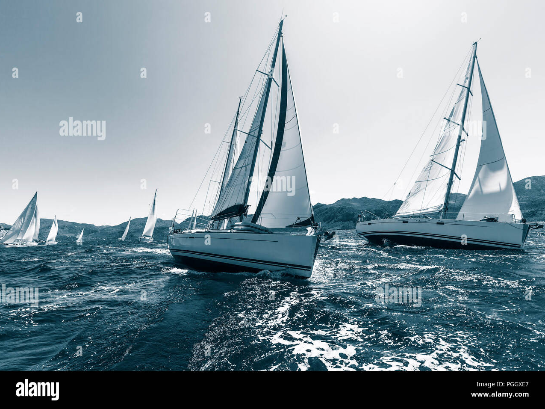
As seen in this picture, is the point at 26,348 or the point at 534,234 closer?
the point at 26,348

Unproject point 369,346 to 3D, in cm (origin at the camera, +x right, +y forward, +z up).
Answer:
(198, 438, -288)

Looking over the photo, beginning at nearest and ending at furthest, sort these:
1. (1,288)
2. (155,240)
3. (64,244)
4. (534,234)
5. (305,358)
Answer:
(305,358) → (1,288) → (534,234) → (64,244) → (155,240)

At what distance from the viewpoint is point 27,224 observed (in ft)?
129

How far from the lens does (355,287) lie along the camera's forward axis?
8727 millimetres

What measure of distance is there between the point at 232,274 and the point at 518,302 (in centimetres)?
1060

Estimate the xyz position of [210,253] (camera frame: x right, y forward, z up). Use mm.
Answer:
(-3275, 11436, -2588)

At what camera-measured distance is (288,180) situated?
11.3 m

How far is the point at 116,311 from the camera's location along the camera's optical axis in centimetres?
665

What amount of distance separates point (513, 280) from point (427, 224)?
11088mm

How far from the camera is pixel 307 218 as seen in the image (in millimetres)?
11003

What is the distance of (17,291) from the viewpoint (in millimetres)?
9200

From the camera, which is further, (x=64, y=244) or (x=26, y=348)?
(x=64, y=244)

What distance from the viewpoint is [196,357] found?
158 inches

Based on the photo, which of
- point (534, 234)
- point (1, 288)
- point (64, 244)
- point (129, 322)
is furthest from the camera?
point (64, 244)

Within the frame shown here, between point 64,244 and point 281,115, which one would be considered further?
point 64,244

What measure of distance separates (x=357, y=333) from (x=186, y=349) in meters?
3.74

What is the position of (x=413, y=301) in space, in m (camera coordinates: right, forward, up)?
(4.47, 6.84, -3.08)

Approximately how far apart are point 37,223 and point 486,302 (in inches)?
2516

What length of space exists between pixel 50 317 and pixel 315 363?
7.78 m

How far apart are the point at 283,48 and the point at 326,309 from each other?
1417cm

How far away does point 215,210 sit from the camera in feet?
46.1

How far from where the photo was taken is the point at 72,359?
4123 mm
